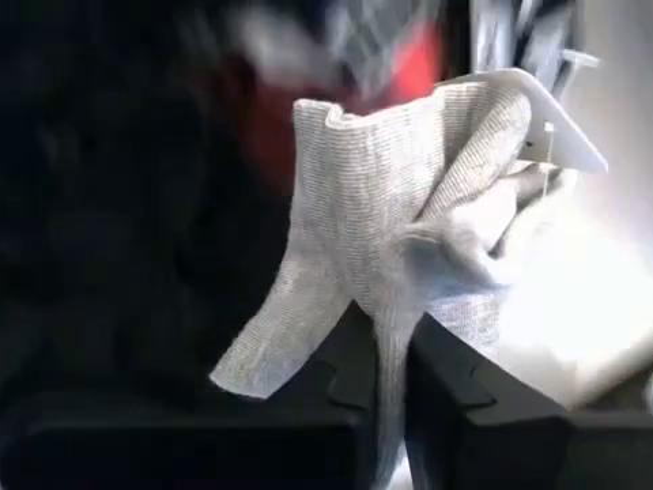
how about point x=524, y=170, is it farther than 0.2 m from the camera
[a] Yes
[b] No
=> b
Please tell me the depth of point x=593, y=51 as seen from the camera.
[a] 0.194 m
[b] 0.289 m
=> b
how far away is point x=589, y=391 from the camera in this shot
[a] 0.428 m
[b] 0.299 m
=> b
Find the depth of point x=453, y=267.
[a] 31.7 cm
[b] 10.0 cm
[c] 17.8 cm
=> b
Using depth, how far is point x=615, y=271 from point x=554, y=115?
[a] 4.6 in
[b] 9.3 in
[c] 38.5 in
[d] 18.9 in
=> b
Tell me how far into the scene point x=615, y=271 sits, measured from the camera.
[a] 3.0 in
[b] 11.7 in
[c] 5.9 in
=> b
